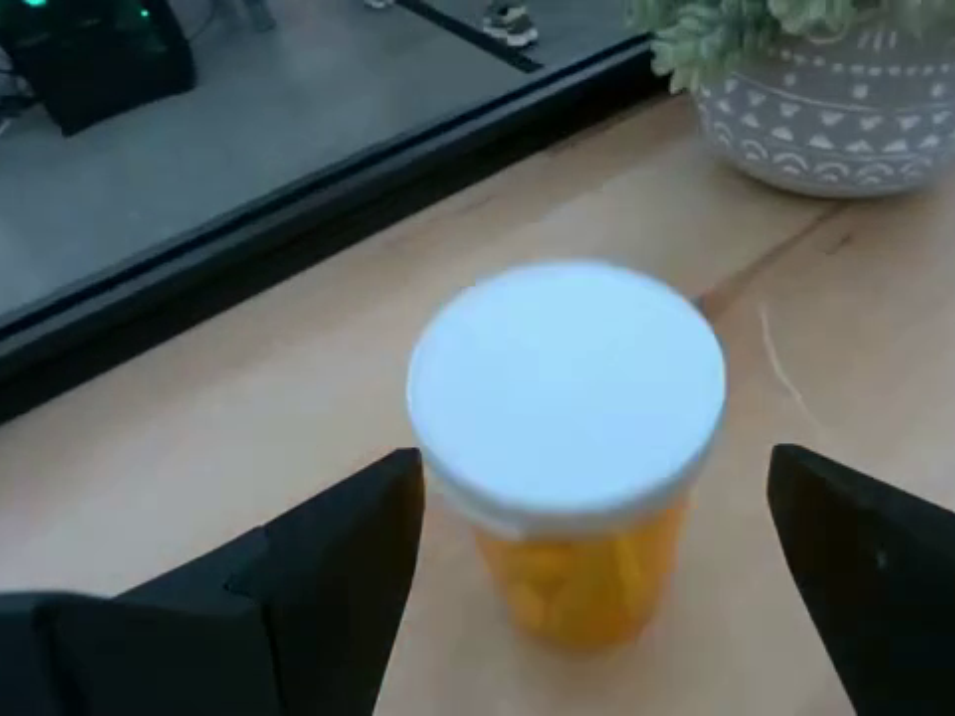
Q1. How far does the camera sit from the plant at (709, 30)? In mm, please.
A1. Approximately 168 millimetres.

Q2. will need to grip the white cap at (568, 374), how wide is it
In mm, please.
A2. I'd estimate 44 millimetres.

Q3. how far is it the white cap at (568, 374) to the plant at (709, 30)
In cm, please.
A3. They're about 12.3 centimetres apart.

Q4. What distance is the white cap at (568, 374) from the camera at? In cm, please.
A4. Around 9.4 centimetres.

